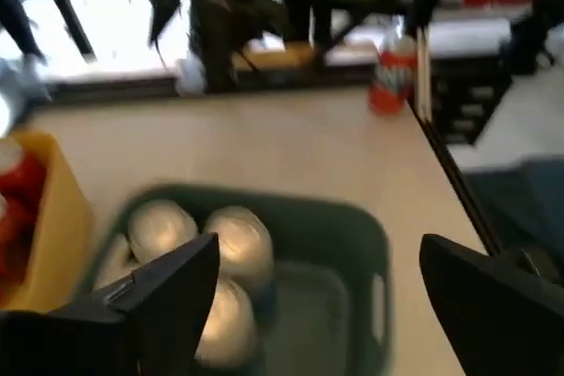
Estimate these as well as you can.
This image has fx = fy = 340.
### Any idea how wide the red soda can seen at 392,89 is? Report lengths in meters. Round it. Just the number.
0.07

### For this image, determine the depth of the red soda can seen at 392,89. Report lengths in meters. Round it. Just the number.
0.58

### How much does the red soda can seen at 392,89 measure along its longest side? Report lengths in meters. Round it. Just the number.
0.13

